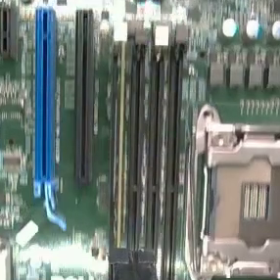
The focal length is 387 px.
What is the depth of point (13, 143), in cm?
21.1
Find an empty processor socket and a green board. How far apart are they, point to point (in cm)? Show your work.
Empty processor socket: at (258, 198), depth: about 21.4 cm
Green board: at (17, 100), depth: about 20.9 cm
Gap across the image: about 14.4 cm
Depth gap = 21.4 - 20.9 = 0.5 cm
Distance = sqrt(gap across the image^2 + depth gap^2) = sqrt(14.4^2 + 0.5^2) = 14.4 cm
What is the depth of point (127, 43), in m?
0.200
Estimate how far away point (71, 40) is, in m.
0.207
